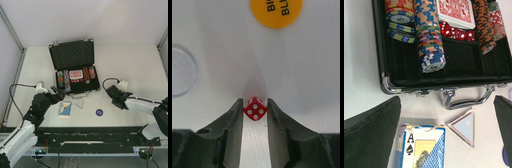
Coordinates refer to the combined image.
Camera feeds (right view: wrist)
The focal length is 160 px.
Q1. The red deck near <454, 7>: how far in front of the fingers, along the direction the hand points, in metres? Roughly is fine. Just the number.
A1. 0.22

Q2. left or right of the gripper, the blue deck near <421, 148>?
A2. left

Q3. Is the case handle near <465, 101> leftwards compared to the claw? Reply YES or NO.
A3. NO

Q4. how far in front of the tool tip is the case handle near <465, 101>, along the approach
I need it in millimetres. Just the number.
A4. 80

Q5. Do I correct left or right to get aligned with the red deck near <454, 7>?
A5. right

